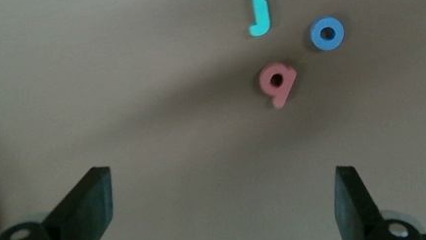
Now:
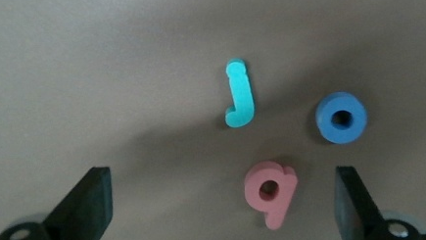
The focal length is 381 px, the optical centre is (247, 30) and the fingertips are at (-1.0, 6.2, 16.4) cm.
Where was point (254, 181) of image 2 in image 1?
[267, 74]
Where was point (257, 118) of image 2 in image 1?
[271, 29]
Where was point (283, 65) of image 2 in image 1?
out of view
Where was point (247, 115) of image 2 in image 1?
[264, 27]
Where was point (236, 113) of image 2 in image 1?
[257, 26]
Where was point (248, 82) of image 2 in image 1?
[266, 5]
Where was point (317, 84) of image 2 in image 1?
[312, 9]
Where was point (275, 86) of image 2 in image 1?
[284, 9]
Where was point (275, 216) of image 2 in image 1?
[280, 98]
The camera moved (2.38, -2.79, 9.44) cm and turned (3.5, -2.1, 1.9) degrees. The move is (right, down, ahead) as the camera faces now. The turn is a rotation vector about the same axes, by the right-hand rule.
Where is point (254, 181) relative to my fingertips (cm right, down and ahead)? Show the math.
Match in image 1: (267, 74)
Lens distortion: small
Without the rotation = (267, 74) rotated by (-3.5, 2.1, -1.9) degrees = (283, 97)
Shift in y = 97 - 181 = -84 px
Pixels from centre = 97 - 30 = 67 px
Depth = (focal length · move down - pixels from centre · move ahead) / shift = (381 · (-2.79) - 67 · 9.44) / (-84) = (-1062.99 - 632.48) / (-84) = -1695.47 / (-84) = 20.2 cm
Right of the camera = (x - centre x) · depth / focal length = (254 - 247) · 20.2 / 381 = 0.4 cm
Down from the camera = (y - centre y) · depth / focal length = (181 - 30) · 20.2 / 381 = 8.0 cm
Offset = (right, down, depth) - fingertips = (0.4, 8.0, 20.2) - (-1.0, 6.2, 16.4) = (1.4, 1.8, 3.8) cm
Is that point where the fingertips would close? no
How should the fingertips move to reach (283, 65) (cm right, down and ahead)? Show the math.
Match in image 1: out of view, so can't triangulate
Estimated depth ≈ 19.6 cm
Right of the camera = (x - centre x) · depth / focal length = (283 - 247) · 19.6 / 381 = 1.9 cm
Down from the camera = (y - centre y) · depth / focal length = (65 - 30) · 19.6 / 381 = 1.8 cm
Offset = (right, down, depth) - fingertips = (1.9, 1.8, 19.6) - (-1.0, 6.2, 16.4) = (2.9, -4.4, 3.2) cm
Is that point where the fingertips would close? no
